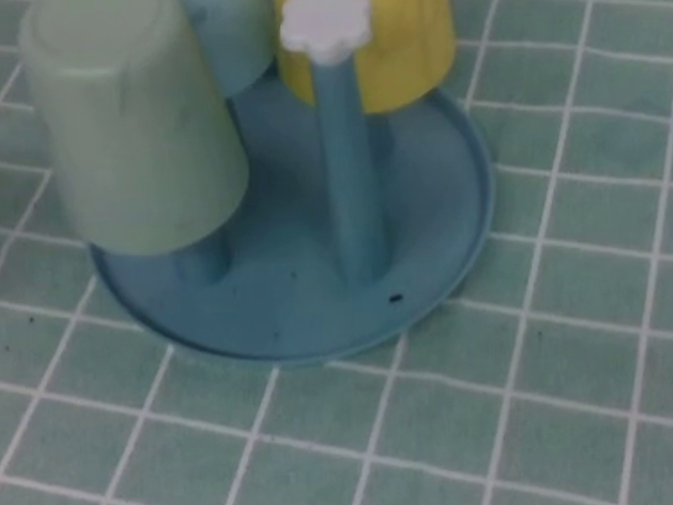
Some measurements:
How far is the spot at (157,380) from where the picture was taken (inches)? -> Depth: 17.6 in.
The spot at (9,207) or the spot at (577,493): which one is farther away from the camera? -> The spot at (9,207) sits farther back.
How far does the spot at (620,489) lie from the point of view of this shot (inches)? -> 15.8 in.
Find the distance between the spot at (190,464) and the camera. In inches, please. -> I'd estimate 16.7 in.
